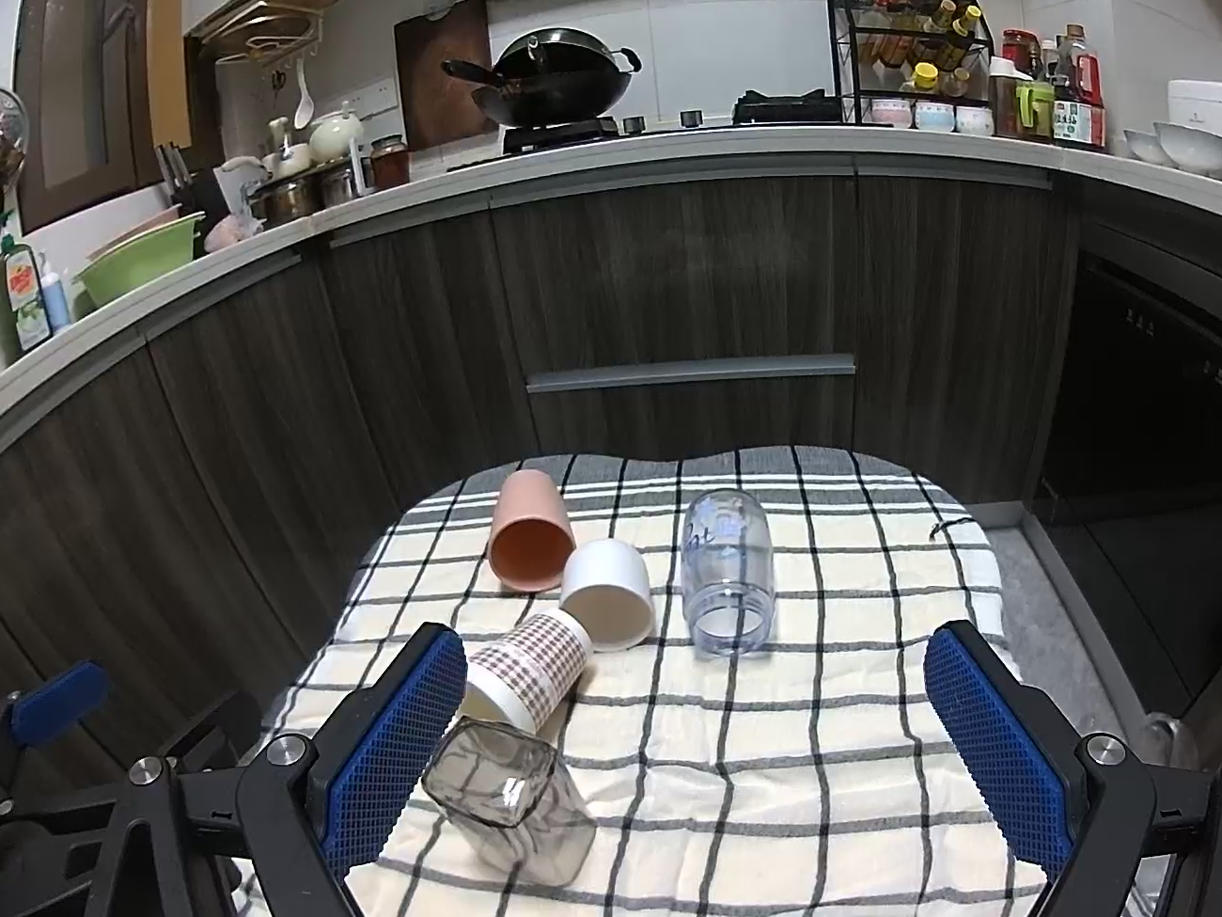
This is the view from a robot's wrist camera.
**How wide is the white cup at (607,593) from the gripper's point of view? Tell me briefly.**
From the image, the width of the white cup at (607,593) is estimated at 64mm.

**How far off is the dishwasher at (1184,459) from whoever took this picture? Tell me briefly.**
The dishwasher at (1184,459) lies at roughly 565mm from the camera.

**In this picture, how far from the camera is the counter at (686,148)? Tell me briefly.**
Relative to the camera, the counter at (686,148) sits at a depth of 769mm.

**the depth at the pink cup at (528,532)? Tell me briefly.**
The pink cup at (528,532) is at a depth of 482mm.

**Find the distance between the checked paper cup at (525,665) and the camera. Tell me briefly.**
In this image, the depth of the checked paper cup at (525,665) is roughly 332mm.

